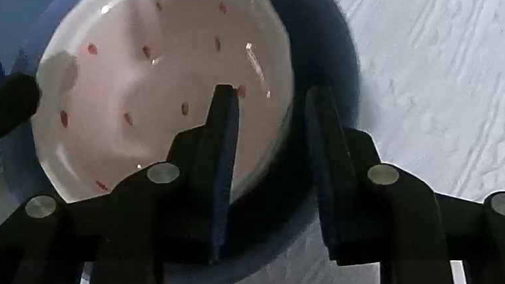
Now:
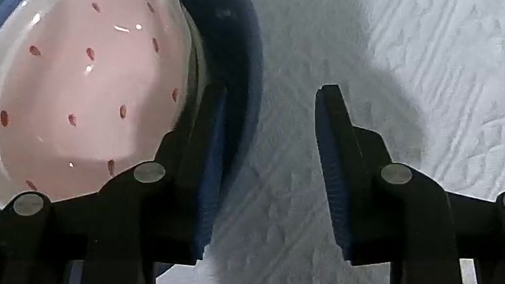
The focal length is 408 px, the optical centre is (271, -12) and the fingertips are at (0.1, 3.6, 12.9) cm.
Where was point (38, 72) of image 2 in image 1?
[96, 71]
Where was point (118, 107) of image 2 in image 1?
[179, 104]
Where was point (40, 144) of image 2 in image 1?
[96, 142]
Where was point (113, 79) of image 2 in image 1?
[175, 77]
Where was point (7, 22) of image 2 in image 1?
[65, 21]
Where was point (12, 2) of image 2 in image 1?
[66, 1]
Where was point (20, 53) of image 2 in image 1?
[78, 52]
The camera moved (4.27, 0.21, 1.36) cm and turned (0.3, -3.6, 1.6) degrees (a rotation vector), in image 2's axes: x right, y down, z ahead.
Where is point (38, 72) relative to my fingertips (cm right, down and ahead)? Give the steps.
In image 1: (96, 71)
Lens distortion: too large to triangulate
Depth: about 17.2 cm
Right of the camera: about -11.3 cm
Down from the camera: about 4.1 cm
From the fingertips = (right, down, depth) - fingertips = (-11.3, 4.1, 17.2) - (0.1, 3.6, 12.9) = (-11.4, 0.5, 4.3) cm
If I closed now, would that point be between the fingertips? no
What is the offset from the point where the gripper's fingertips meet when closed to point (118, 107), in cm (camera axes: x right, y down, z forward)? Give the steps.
In image 1: (179, 104)
Lens distortion: too large to triangulate
Depth: about 16.8 cm
Right of the camera: about -6.9 cm
Down from the camera: about 5.3 cm
From the fingertips = (right, down, depth) - fingertips = (-6.9, 5.3, 16.8) - (0.1, 3.6, 12.9) = (-7.0, 1.7, 3.9) cm
If I closed now, would that point be between the fingertips? no
